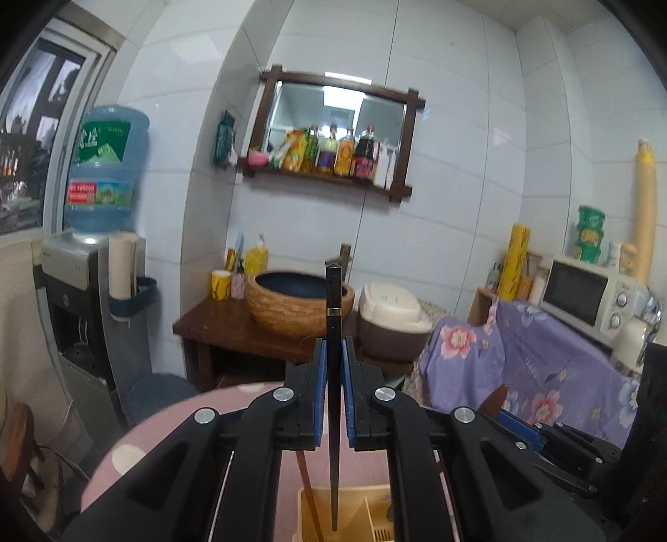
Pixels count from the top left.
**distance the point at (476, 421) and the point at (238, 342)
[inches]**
29.4 inches

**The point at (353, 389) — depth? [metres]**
0.083 metres

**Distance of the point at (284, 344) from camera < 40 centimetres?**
No

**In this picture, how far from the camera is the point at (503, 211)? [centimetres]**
111.9 centimetres

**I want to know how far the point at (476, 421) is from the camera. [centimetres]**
6.2 centimetres

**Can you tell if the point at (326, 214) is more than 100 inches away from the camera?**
No

